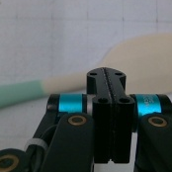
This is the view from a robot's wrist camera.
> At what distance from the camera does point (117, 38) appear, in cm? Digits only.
14.5
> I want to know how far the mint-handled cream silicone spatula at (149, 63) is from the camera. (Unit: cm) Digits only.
14.6
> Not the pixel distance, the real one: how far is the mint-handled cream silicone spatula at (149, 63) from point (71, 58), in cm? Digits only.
5.3
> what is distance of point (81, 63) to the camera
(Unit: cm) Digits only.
14.3
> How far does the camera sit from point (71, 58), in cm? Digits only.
14.3
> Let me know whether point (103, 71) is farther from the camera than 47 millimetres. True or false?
True
